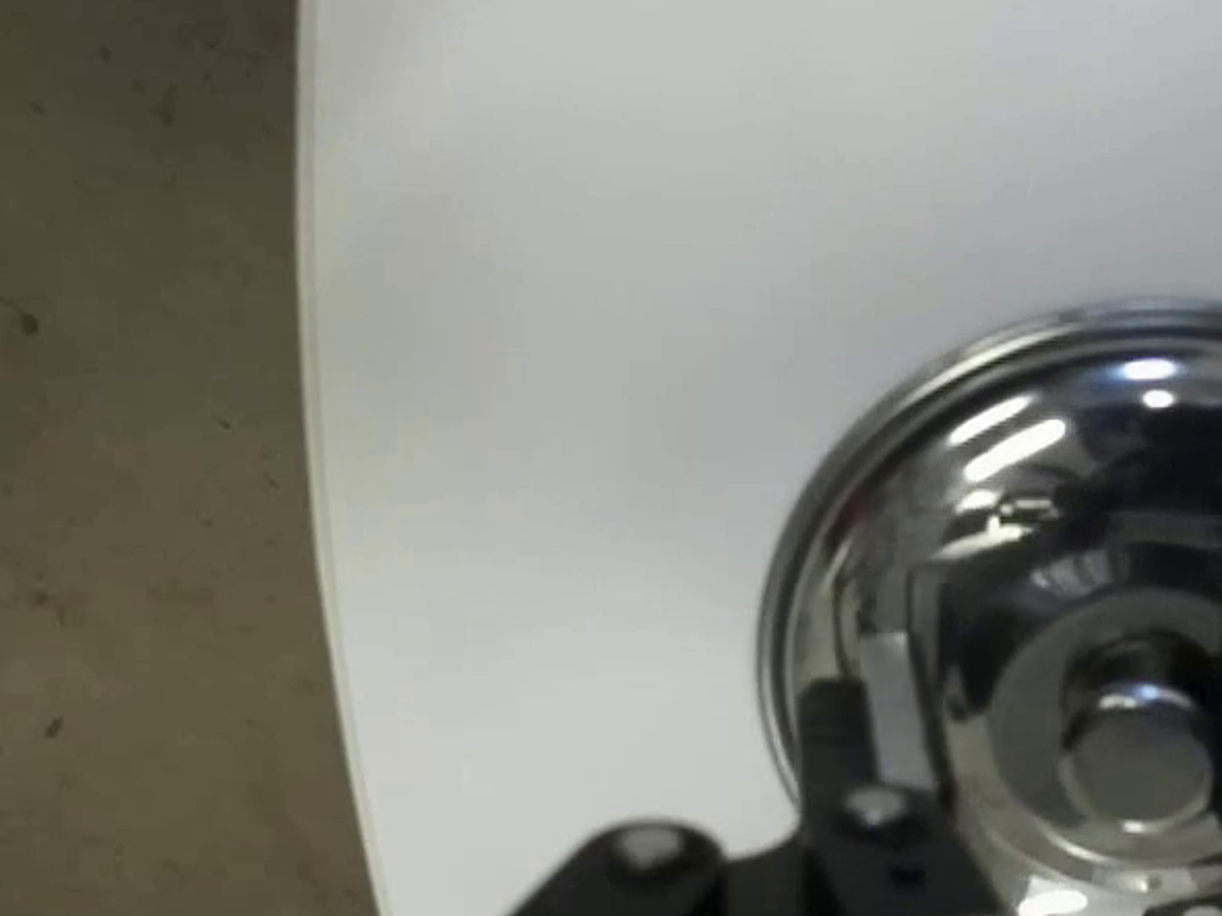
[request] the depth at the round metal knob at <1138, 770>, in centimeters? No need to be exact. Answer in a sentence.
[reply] Along the camera's viewing axis, the round metal knob at <1138, 770> is 17 cm out.
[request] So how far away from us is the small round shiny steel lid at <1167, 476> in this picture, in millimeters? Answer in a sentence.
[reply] The range from the camera to the small round shiny steel lid at <1167, 476> is 174 mm.
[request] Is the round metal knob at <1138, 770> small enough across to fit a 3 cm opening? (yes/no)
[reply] Yes
